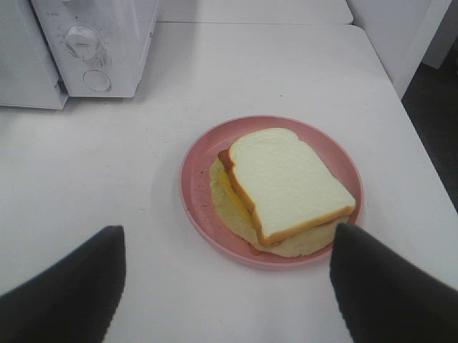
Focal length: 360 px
For alignment with the plate at 197,179, the direction of travel is left.
Along the tool axis, the plate at 197,179 sits beyond the tool tip by 294 mm.
Along the tool axis, the sandwich at 283,189 sits beyond the tool tip by 234 mm.
